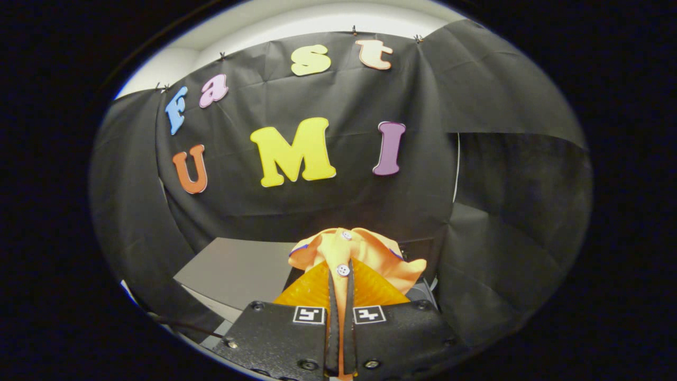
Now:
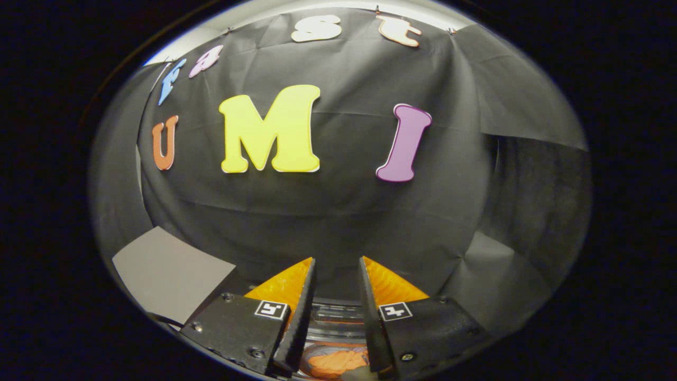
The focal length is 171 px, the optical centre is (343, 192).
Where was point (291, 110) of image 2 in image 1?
[311, 138]
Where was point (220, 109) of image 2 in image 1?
[251, 139]
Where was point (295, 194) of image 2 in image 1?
[322, 194]
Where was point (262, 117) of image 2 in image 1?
[290, 144]
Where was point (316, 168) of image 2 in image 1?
[334, 174]
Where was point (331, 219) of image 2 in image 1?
[349, 207]
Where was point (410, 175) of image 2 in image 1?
[397, 169]
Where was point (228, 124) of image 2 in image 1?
[262, 151]
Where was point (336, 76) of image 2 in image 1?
[336, 107]
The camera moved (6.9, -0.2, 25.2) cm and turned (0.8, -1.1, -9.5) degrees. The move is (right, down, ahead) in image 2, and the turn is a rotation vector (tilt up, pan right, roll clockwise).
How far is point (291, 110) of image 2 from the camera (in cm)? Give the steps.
Same point in image 1: (311, 138)
Lens distortion: too large to triangulate
Estimated depth ≈ 43.9 cm
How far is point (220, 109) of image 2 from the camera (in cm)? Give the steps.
Same point in image 1: (251, 139)
Lens distortion: too large to triangulate
Estimated depth ≈ 41.9 cm
